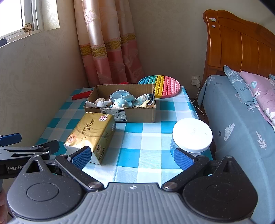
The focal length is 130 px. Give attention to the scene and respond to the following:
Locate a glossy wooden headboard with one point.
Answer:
(240, 45)

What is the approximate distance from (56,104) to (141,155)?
0.438 metres

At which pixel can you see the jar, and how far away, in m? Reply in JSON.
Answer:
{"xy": [192, 136], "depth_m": 0.263}

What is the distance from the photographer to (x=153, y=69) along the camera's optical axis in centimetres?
118.2

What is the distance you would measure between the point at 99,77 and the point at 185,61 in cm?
86.5

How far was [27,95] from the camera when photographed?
1.082 ft

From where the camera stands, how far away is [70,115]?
480mm

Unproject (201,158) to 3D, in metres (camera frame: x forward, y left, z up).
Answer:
(0.082, -0.051, -0.030)

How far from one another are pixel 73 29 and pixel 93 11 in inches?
7.61

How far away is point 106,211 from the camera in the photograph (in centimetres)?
4.0

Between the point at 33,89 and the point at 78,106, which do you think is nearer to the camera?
the point at 33,89

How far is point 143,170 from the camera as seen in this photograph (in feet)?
0.952

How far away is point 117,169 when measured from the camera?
296 millimetres

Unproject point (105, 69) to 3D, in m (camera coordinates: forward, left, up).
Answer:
(0.630, 0.143, 0.258)

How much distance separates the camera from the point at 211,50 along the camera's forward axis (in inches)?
31.48

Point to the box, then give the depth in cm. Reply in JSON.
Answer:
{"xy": [135, 113], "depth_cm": 38.3}

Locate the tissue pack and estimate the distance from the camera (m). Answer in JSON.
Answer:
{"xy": [90, 136], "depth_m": 0.303}

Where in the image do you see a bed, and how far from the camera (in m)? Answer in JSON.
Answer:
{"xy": [240, 124], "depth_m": 0.501}

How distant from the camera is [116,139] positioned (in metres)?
0.370

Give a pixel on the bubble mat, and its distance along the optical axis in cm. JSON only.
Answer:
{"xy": [163, 86], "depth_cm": 55.6}

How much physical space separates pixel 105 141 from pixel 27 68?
1.259 ft

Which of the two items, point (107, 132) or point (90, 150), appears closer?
point (90, 150)

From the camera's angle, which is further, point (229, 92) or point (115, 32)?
point (229, 92)
